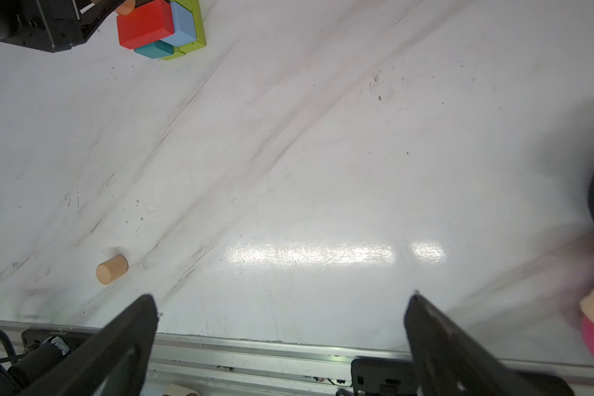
If the robot's rightward approach in the camera view was meant to end in line with the tan cylinder at (113, 268), which error did it make, overshot or stopped short? Overshot
If only the left half of the picture were kept, would the blue cube at (159, 48) be cropped out? No
If this photo were rotated 180 degrees, would the light-blue cube at (185, 31) end up left of centre? No
